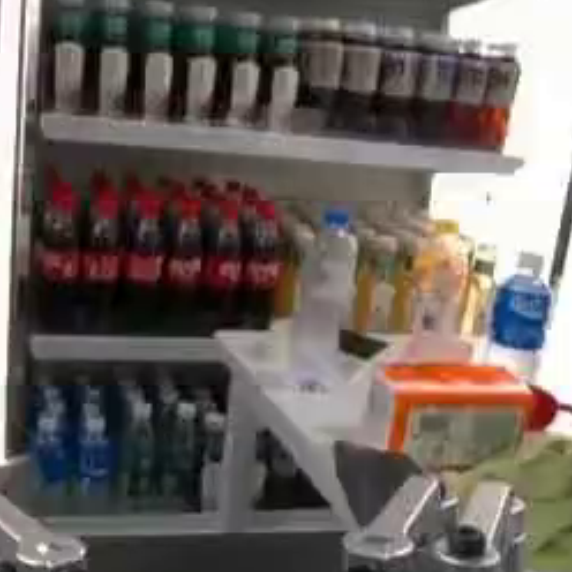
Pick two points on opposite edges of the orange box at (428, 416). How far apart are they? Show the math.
Actual size ≈ 15.6 cm
Endpoints: (365, 416), (527, 416)
Size in pixels = 527 - 365 = 162 px
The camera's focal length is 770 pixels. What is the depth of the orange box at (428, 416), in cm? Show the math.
Depth = focal length × actual size / size in pixels = 770 × 15.6 / 162 = 74.1 cm
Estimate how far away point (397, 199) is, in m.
1.73
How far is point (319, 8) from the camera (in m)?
1.57
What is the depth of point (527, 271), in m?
0.89
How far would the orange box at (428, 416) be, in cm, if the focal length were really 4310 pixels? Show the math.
Depth = focal length × actual size / size in pixels = 4310 × 15.6 / 162 = 415.0 cm
